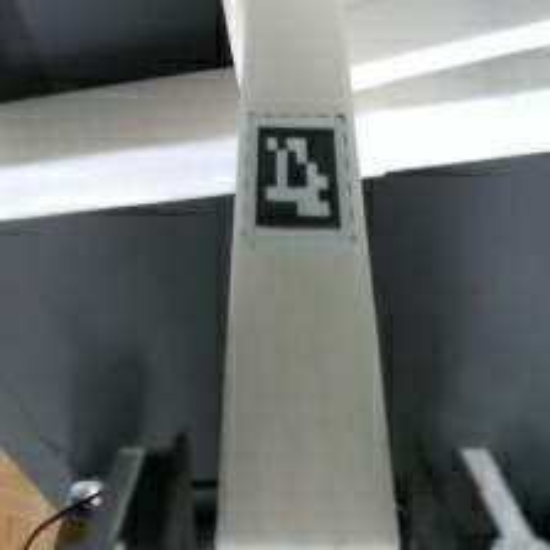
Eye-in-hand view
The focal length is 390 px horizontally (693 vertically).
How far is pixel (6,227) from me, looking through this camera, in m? 0.259 m.
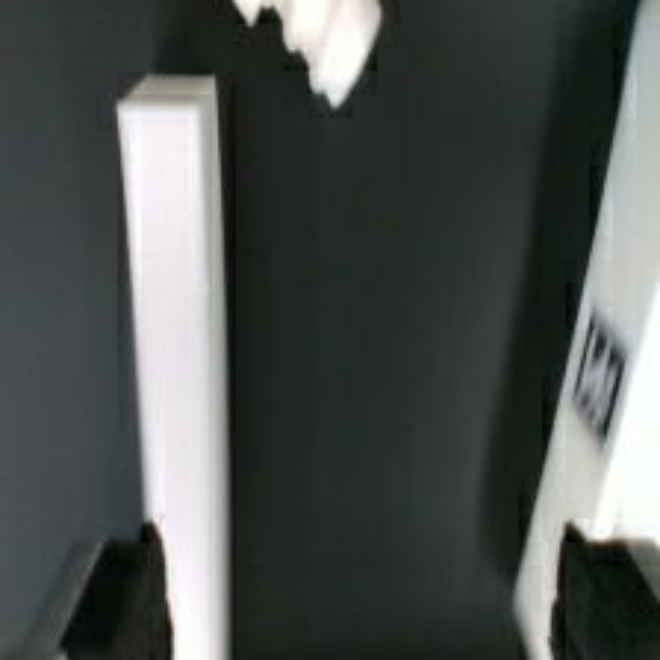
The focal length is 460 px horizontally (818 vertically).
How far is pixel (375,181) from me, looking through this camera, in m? 0.160 m.
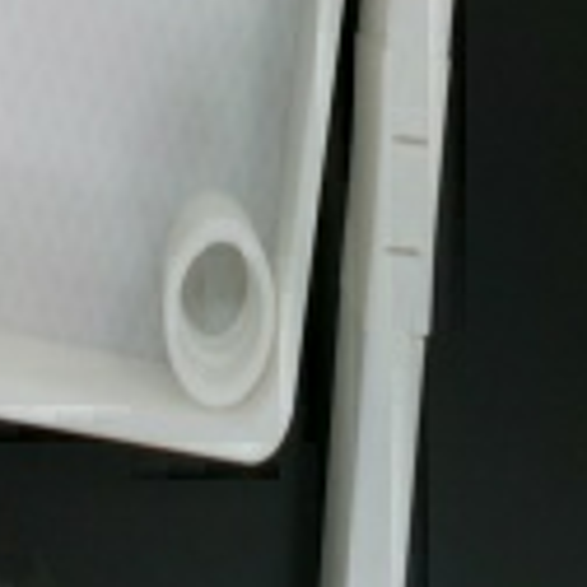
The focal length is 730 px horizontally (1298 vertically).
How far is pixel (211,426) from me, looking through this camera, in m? 0.226 m.
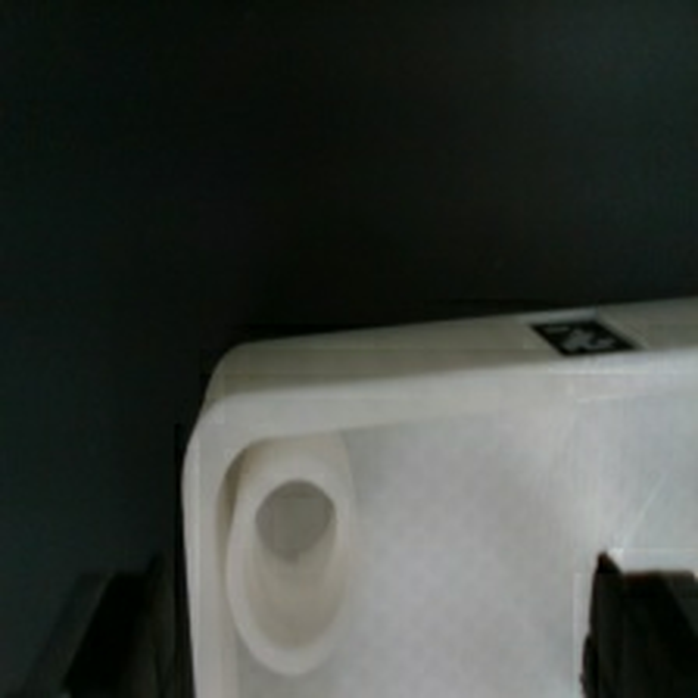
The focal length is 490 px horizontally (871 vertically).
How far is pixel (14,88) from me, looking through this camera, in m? 0.127 m.
